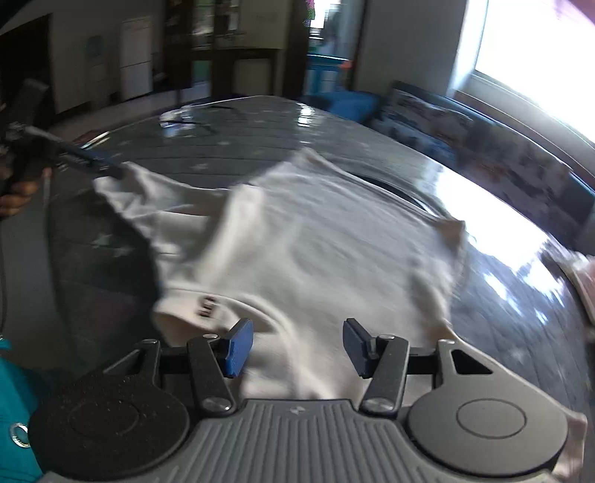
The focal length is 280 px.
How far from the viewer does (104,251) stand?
0.241 m

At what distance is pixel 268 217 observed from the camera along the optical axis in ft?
1.018

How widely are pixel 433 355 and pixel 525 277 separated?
0.350 m

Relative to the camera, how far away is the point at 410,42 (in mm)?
1443

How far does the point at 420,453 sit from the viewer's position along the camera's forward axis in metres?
0.038

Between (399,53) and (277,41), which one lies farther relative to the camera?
(277,41)

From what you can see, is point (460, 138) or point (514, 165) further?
point (460, 138)

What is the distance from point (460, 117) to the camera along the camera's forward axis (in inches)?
54.19

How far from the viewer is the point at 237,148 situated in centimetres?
44.1

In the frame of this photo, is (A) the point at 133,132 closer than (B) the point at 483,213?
No

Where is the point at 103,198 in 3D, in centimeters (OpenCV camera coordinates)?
(-26.9, -8.1, 30.7)

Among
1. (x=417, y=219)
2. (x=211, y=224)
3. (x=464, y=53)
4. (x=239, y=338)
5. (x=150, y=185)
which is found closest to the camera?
(x=239, y=338)

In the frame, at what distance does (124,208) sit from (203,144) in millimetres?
216

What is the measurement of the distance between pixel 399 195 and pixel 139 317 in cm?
37.5

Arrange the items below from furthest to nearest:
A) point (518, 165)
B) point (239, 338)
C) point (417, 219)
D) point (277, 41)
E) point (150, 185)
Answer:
point (277, 41) → point (518, 165) → point (417, 219) → point (150, 185) → point (239, 338)

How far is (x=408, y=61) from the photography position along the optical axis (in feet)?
5.070

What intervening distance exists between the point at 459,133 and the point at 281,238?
171.5 cm

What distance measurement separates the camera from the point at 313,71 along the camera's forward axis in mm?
2835

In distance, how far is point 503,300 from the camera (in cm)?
26.0

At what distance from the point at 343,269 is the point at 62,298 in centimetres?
28.3

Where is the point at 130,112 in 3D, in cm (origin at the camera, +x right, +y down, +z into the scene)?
(-232.9, -201.7, 292.7)

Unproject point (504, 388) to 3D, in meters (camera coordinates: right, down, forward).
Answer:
(0.053, 0.033, 0.050)

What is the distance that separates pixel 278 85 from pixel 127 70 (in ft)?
8.768
